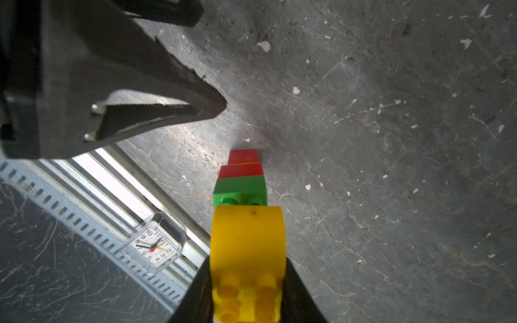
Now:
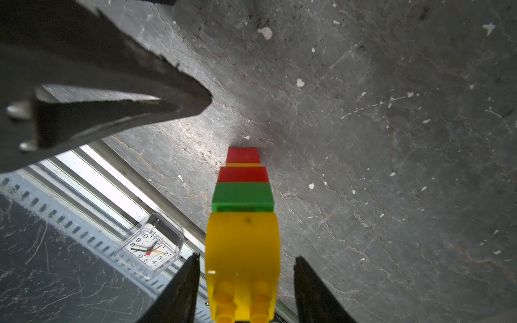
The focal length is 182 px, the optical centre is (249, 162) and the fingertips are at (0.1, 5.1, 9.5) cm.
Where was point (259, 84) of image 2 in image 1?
[259, 91]
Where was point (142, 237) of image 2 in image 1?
[147, 234]
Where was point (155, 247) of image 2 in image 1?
[158, 244]
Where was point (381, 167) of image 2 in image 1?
[374, 170]
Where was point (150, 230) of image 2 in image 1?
[155, 227]
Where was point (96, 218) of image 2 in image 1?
[104, 215]
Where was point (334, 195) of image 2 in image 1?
[330, 196]
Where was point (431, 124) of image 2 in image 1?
[419, 129]
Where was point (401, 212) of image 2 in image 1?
[395, 213]
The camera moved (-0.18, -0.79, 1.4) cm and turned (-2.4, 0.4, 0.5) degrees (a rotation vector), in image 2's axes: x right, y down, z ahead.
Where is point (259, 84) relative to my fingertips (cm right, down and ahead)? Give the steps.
Match in image 1: (259, 91)
Lens distortion: small
With the camera's turn undone = (259, 91) rotated by (2.4, -0.4, -0.5) degrees = (257, 82)
Parallax in x = 257 - 259 = -2 px, too small to triangulate
Depth ~ 17.4 cm
Right of the camera ~ 1.0 cm
Down from the camera ~ -7.0 cm
From the fingertips = (right, down, depth) - fingertips = (1.0, -7.0, 17.4) - (0.1, 5.1, 9.5) = (0.9, -12.1, 7.9) cm
Is that point where the fingertips would close? no
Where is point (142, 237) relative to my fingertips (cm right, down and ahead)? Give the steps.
Match in image 1: (147, 234)
Lens distortion: small
With the camera's turn undone = (147, 234) rotated by (2.4, -0.4, -0.5) degrees = (148, 226)
Parallax in y = 226 - 237 = -11 px
Pixels from centre = 226 - 162 = 64 px
Depth = (focal length * move down - pixels from centre * move ahead) / parallax = (182 * (-0.79) - 64 * 1.4) / (-11) = (-143.78 - 89.6) / (-11) = -233.38 / (-11) = 21.2 cm
Right of the camera ~ -12.4 cm
Down from the camera ~ 8.2 cm
From the fingertips = (right, down, depth) - fingertips = (-12.4, 8.2, 21.2) - (0.1, 5.1, 9.5) = (-12.5, 3.1, 11.7) cm
Is that point where the fingertips would close? no
